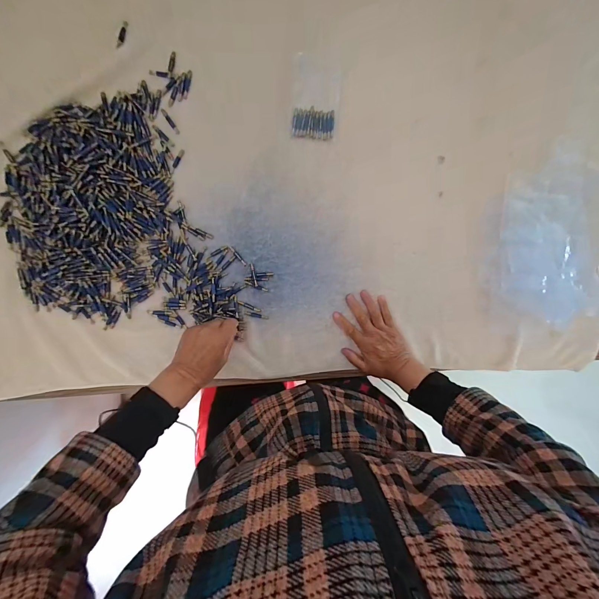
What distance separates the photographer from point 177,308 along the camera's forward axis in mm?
479

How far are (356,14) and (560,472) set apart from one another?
0.777m

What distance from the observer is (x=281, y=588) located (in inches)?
5.66

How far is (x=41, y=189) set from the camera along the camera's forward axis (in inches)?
16.82

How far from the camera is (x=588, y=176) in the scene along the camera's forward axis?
50.0cm

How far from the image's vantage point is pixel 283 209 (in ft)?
1.572

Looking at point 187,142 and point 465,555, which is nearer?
point 465,555

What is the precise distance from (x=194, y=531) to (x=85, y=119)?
0.543 m

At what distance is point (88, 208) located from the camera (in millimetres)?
426

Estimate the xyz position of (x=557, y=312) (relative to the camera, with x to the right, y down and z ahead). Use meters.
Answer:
(0.476, 0.024, 0.527)

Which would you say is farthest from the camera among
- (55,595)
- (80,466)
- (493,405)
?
(493,405)

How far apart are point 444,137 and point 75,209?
0.638 meters

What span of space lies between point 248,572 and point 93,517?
0.210 m

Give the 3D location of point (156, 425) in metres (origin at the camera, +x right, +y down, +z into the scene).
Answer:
(-0.176, 0.156, 0.352)

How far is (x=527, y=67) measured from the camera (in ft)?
1.498

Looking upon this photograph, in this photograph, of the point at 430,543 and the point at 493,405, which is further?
the point at 493,405

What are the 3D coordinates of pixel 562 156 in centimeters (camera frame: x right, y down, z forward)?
(44.9, -24.4, 48.7)

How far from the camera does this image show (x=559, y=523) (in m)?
0.168

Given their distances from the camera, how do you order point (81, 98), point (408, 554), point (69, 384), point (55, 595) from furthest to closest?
point (69, 384), point (81, 98), point (55, 595), point (408, 554)

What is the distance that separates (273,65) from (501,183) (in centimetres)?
42.5

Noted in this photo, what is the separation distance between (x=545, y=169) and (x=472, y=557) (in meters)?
0.596

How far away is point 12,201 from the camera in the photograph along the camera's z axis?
438 mm

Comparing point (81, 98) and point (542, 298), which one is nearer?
point (81, 98)
